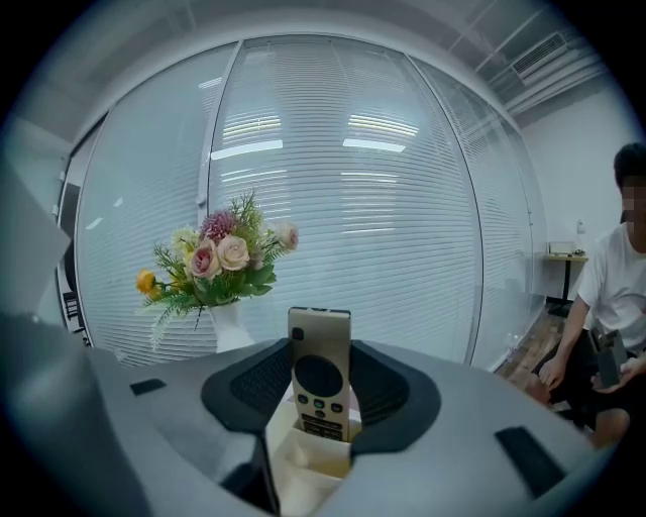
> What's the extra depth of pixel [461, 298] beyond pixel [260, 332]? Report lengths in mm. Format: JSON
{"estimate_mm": 104}
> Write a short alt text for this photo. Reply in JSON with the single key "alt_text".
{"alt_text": "Fisheye view of a table in an office, with a gripper in the foreground, a bouquet in a white vase and a seated person at the right"}
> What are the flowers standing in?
The flowers are standing in a white vase.
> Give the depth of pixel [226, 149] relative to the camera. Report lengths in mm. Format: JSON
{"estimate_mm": 372}
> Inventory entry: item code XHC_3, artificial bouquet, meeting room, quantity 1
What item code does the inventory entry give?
The inventory entry gives the item code XHC_3.
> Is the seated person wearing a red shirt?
No, it's white.
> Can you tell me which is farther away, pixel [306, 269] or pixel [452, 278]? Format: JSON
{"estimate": "pixel [452, 278]"}
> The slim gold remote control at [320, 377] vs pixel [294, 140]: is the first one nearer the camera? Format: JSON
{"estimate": true}
